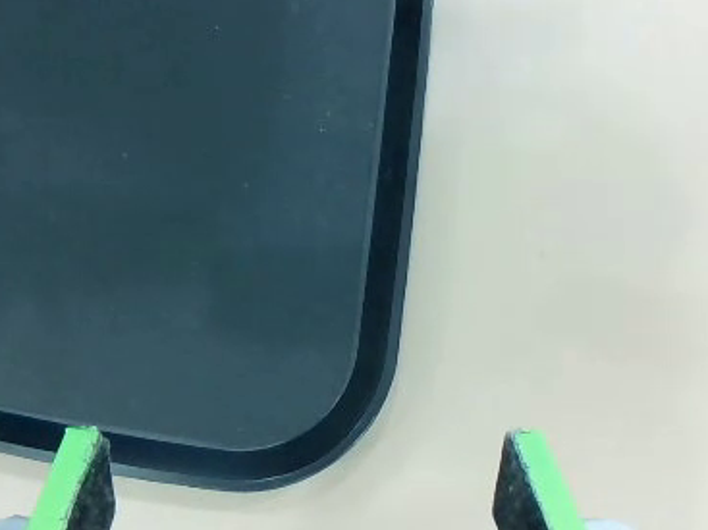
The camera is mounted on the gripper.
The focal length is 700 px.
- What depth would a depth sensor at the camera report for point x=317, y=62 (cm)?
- 28.3 centimetres
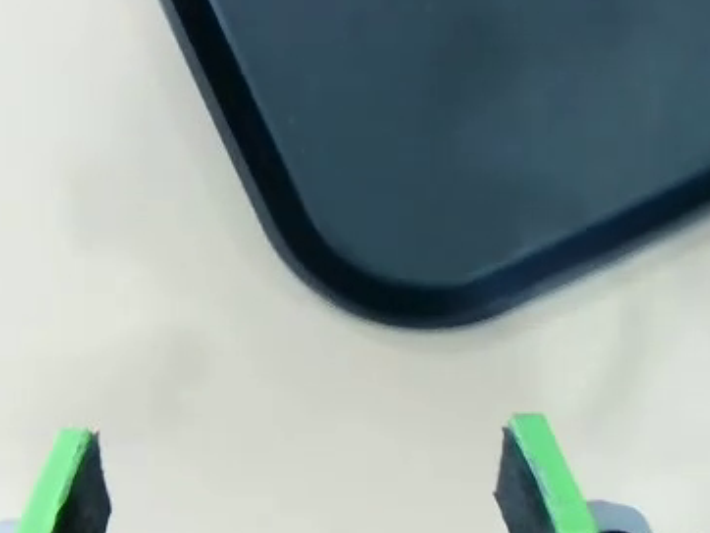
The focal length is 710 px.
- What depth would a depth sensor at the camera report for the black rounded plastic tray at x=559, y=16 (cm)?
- 23.1 centimetres
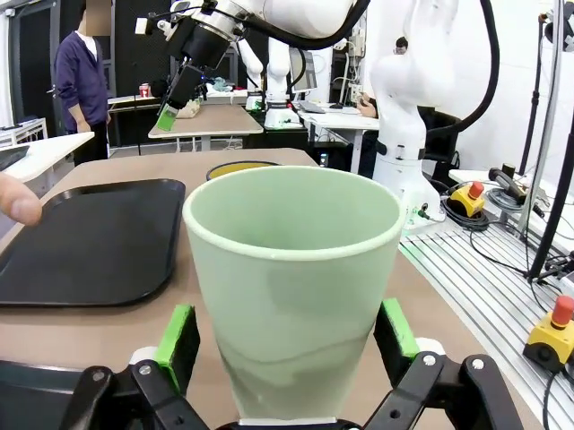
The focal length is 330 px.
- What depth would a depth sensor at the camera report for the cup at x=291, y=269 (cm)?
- 8.3 centimetres
